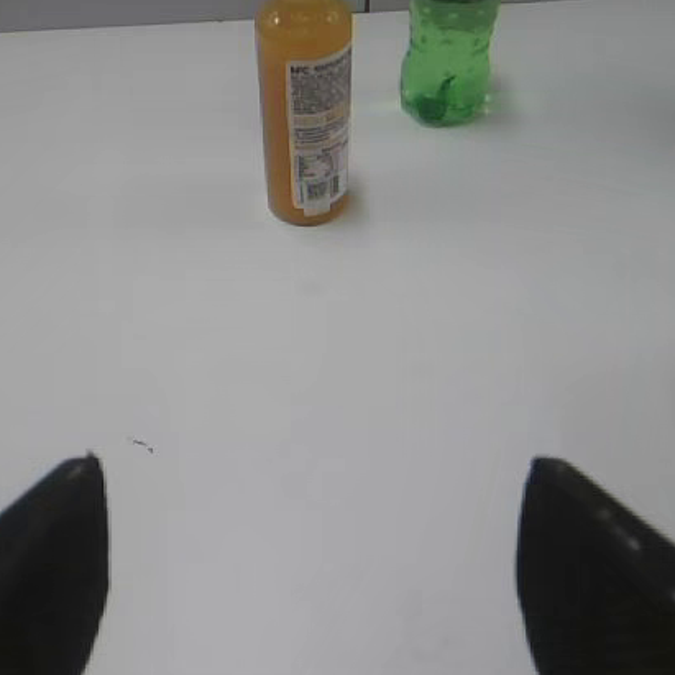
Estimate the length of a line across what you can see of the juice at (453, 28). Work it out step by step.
True span ≈ 5.5 cm
Endpoints: (409, 25), (493, 31)
Span in pixels = √((493 - 409)² + (31 - 25)²) = 84 px
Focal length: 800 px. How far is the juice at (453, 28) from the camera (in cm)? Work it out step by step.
Depth = focal length · true span / span in pixels = 800 · 5.5 / 84 = 52.4 cm
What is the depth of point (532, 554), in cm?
11.2
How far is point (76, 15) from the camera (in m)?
0.664
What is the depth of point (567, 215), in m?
0.508
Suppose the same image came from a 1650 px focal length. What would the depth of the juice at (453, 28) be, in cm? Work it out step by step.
Depth = focal length · true span / span in pixels = 1650 · 5.5 / 84 = 108.0 cm
